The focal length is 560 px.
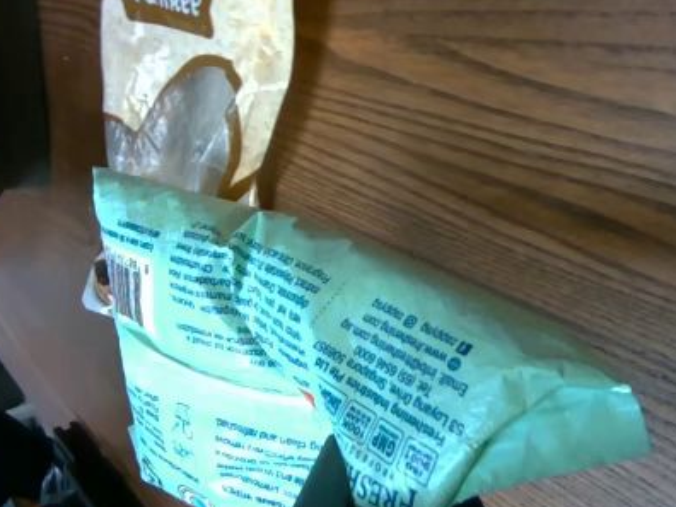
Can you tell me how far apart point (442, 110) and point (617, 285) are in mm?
80

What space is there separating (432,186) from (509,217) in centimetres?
3.2

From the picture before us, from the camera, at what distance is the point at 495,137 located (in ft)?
0.555

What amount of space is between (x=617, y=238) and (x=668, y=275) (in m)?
0.017

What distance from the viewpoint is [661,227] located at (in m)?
0.136

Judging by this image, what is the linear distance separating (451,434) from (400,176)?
0.469 ft

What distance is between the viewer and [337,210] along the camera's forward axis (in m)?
0.230

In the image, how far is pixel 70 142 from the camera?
435 millimetres

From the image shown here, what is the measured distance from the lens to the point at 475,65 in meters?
0.171

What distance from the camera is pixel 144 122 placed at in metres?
0.276

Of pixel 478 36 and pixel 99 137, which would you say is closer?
pixel 478 36

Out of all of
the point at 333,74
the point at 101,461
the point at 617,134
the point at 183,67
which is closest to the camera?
the point at 617,134

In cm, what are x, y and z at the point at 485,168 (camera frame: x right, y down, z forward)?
(4.8, -2.7, 17.4)

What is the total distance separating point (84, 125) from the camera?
1.346 feet

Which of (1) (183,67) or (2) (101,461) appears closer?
(1) (183,67)

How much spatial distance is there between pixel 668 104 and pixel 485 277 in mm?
75

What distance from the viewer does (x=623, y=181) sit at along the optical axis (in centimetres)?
14.2

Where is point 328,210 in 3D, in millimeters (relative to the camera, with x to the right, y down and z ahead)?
(-3, -18, 233)

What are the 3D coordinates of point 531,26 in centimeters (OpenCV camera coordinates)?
(5.6, -6.6, 15.5)

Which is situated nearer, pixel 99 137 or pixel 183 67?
pixel 183 67

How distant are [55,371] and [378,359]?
22.41 inches

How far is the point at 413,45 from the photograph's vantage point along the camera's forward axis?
187 mm

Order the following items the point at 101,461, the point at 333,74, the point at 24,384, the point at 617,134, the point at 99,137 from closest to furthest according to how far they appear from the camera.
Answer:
the point at 617,134 < the point at 333,74 < the point at 99,137 < the point at 101,461 < the point at 24,384
